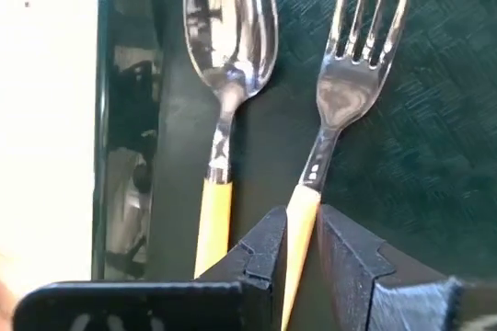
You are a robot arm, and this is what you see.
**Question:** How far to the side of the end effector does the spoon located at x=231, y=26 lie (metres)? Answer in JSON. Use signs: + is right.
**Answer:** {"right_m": -0.029}

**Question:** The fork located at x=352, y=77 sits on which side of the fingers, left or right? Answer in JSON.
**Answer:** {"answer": "right"}

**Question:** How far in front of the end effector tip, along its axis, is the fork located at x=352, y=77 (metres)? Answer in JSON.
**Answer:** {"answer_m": 0.017}

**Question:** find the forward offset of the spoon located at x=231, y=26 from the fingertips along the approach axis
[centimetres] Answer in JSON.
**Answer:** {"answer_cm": 3.3}

